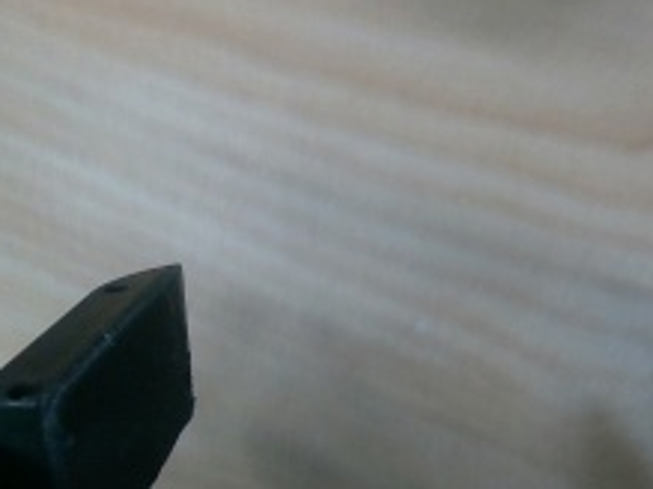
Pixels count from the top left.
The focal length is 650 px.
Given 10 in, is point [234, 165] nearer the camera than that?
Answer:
Yes.
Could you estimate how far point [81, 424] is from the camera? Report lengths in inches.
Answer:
2.7 in, roughly.
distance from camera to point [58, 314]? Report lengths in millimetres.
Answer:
Maybe 130 mm.
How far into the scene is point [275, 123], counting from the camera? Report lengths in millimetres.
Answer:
148 mm or so.
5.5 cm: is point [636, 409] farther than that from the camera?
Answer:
Yes.
